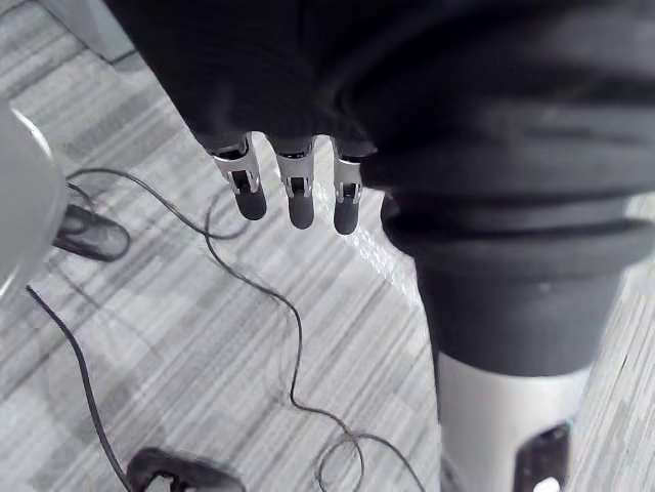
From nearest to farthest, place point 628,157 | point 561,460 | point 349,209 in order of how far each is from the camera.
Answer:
1. point 628,157
2. point 561,460
3. point 349,209

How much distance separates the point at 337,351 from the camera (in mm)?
688

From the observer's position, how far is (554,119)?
47 millimetres

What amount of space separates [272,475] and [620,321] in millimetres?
1175

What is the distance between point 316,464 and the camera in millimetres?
662

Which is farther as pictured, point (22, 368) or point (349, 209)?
point (22, 368)

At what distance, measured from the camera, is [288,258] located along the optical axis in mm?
656

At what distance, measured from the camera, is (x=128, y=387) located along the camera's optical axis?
0.546 meters

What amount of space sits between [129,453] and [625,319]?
4.716 feet

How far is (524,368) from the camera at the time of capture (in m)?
0.062

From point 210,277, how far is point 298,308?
188 mm

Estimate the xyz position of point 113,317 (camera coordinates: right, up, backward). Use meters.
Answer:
(-0.391, -0.103, -0.543)

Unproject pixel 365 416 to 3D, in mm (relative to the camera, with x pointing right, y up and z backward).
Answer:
(67, -362, -708)

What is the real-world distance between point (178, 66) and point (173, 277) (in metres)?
0.585

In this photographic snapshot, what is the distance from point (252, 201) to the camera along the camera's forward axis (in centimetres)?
16.7

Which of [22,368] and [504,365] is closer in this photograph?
[504,365]

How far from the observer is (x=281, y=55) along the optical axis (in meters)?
0.061

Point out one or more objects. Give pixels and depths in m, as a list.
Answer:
- grey floor (338, 338): 0.690 m
